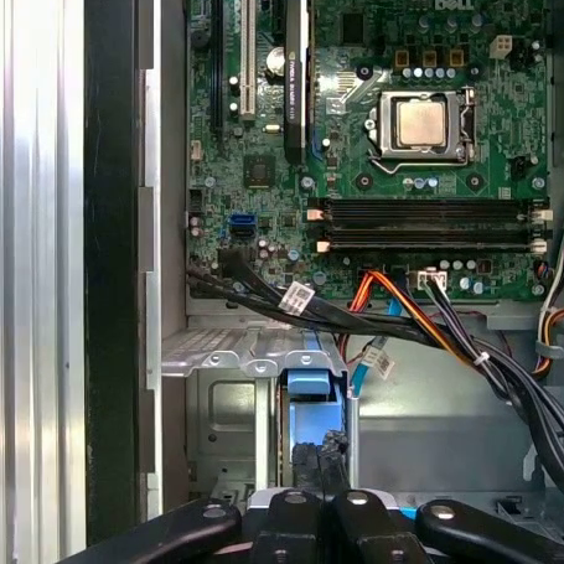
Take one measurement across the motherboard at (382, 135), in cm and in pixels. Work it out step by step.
Actual size: about 24.3 cm
Endpoints: (190, 135), (546, 135)
Size in pixels = 546 - 190 = 356 px
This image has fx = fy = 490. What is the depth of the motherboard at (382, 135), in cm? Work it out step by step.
Depth = focal length * actual size / size in pixels = 490 * 24.3 / 356 = 33.4 cm
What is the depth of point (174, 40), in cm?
30.6
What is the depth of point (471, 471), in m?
0.351
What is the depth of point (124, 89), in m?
0.177
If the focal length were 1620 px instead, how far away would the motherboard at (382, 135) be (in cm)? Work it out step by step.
Depth = focal length * actual size / size in pixels = 1620 * 24.3 / 356 = 110.6 cm
